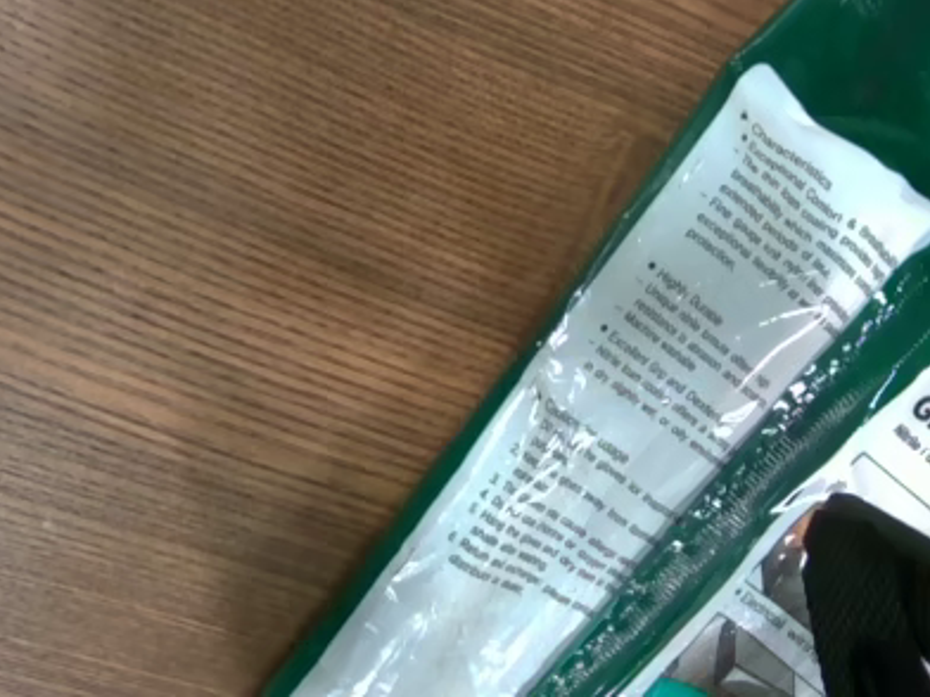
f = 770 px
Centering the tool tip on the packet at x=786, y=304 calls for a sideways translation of 77 millimeters right.
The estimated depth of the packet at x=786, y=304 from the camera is 154 millimeters.
